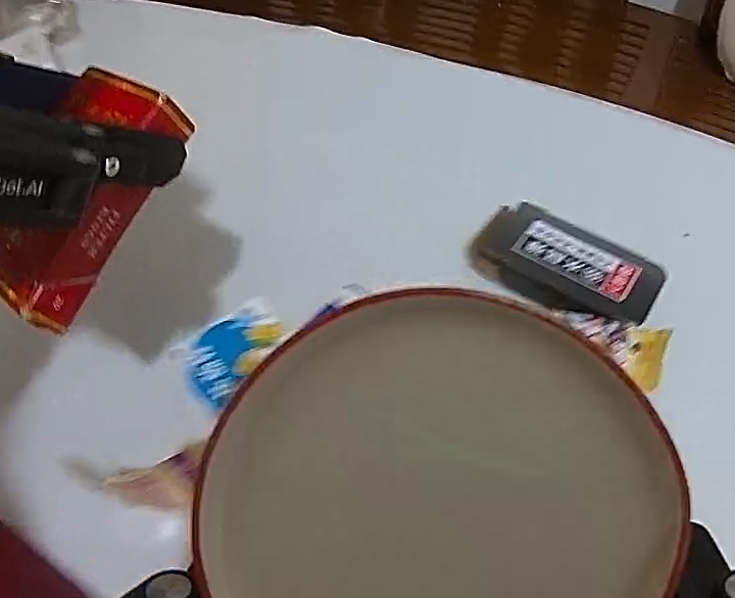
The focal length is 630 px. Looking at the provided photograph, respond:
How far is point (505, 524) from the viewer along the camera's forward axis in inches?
2.71

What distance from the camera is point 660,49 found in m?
0.97

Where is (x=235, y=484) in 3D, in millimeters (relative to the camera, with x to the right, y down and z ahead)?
(-17, 22, 74)

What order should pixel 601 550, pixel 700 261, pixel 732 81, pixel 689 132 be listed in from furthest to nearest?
pixel 732 81, pixel 689 132, pixel 700 261, pixel 601 550

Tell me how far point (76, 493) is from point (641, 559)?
30.7 centimetres

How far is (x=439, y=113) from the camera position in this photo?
1.547 feet

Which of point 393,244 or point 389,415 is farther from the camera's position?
point 393,244

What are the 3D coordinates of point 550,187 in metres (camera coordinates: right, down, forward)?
(0.124, -0.077, 0.413)

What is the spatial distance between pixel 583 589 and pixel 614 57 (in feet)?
3.50

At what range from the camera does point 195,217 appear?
0.41 meters

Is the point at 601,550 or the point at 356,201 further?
the point at 356,201

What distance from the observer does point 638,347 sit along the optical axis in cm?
28.9

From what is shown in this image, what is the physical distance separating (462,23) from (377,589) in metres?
1.12

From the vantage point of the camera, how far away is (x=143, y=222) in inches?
16.39

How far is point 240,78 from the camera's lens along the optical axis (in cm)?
52.3

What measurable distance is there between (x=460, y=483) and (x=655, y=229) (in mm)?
365

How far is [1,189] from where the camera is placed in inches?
4.96

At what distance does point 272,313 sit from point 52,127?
19.3cm

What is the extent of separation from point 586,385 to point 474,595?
0.096 feet

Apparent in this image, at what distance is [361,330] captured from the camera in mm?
80

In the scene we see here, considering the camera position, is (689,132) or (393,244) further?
(689,132)

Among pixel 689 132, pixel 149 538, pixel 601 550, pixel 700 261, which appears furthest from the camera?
pixel 689 132

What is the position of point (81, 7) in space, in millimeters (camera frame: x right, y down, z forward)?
(-371, -360, 672)
